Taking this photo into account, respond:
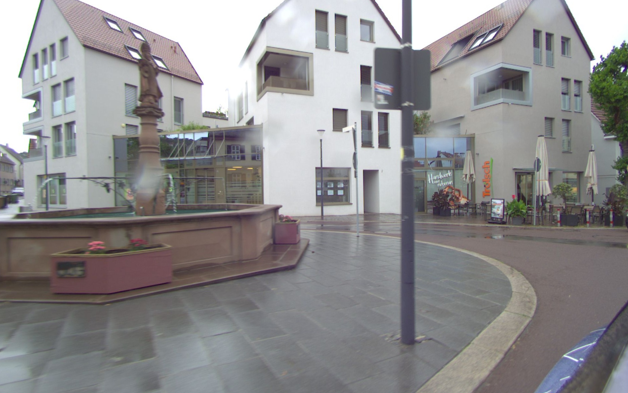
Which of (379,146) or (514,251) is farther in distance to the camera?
(379,146)

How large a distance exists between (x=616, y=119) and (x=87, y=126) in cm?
3342

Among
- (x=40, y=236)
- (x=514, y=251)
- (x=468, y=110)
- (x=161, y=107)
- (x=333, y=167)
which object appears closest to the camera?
(x=40, y=236)

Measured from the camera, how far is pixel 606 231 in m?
12.7

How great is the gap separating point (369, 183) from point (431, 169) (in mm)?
4425

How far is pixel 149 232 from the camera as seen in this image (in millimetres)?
5284

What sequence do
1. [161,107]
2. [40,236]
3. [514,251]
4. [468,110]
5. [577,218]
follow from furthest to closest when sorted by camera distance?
[468,110]
[577,218]
[514,251]
[161,107]
[40,236]

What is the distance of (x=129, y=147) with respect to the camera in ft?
74.9

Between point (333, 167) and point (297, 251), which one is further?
point (333, 167)

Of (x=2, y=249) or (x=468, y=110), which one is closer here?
(x=2, y=249)

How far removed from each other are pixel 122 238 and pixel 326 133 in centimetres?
1668

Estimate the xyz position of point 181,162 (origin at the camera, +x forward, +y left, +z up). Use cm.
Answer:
(2204, 884, 221)

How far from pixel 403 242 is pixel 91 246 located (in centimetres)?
753

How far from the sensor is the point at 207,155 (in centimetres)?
2133

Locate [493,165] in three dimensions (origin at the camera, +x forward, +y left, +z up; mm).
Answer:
(22689, -12110, 2050)

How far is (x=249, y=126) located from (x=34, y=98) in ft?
70.0

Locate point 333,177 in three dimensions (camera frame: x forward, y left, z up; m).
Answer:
(21.16, -1.20, 1.18)

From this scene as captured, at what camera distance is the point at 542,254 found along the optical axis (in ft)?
26.2

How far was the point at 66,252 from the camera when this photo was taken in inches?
182

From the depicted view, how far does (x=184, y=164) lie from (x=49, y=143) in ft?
39.0

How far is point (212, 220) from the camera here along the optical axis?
5971 millimetres

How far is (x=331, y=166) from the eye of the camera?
2107 cm

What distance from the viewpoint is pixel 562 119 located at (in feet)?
79.1
